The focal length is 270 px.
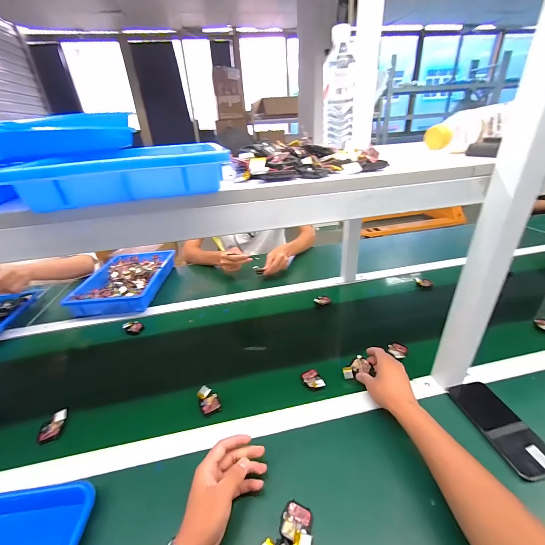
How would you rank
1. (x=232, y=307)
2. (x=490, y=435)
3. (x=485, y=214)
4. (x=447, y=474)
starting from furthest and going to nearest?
(x=232, y=307) > (x=490, y=435) > (x=485, y=214) > (x=447, y=474)

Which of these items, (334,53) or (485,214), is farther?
(334,53)

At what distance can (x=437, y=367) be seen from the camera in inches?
20.77

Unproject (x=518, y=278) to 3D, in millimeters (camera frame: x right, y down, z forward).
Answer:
(1320, 31, 1479)

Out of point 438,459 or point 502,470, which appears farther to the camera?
point 502,470

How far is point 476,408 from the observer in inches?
19.04

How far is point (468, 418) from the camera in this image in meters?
0.476

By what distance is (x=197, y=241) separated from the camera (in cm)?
108.9

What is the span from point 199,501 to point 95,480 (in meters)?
0.177

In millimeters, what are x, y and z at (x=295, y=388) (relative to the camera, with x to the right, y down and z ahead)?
(46, 237, 558)

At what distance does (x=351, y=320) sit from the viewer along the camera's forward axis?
91.1cm

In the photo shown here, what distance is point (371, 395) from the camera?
0.488 meters

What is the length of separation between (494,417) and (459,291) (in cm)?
22.4

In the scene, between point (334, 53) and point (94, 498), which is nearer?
point (94, 498)

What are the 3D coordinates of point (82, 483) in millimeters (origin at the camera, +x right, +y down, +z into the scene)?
(-273, 302, 386)

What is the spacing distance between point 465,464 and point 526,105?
447 millimetres

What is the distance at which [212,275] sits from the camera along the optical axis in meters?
1.036

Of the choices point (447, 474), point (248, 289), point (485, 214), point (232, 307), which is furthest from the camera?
point (248, 289)

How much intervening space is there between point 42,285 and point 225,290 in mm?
707

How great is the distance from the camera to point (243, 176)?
1.168 feet

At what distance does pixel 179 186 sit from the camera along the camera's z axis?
0.955 ft

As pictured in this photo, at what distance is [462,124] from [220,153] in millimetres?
476

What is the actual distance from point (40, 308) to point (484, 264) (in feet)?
3.809
